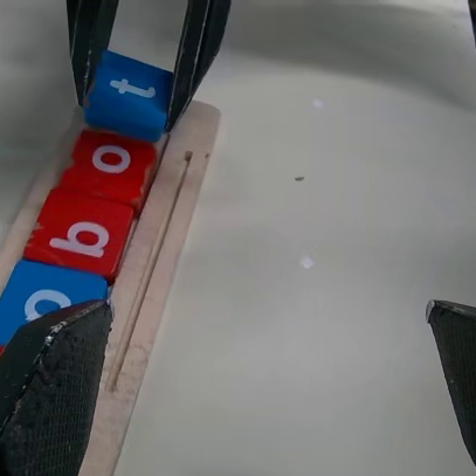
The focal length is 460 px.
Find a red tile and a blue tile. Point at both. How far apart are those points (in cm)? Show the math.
Red tile: at (80, 234), depth ≈ 16.1 cm
Blue tile: at (126, 104), depth ≈ 17.5 cm
Offset in the image plane ≈ 5.3 cm
Depth offset = 17.5 − 16.1 = 1.4 cm
Total distance = √(offset in the image plane² + depth offset²) = √(5.3² + 1.4²) = 5.5 cm
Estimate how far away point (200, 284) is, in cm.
16.9
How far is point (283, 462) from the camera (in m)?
0.144
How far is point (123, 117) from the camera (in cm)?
17.6
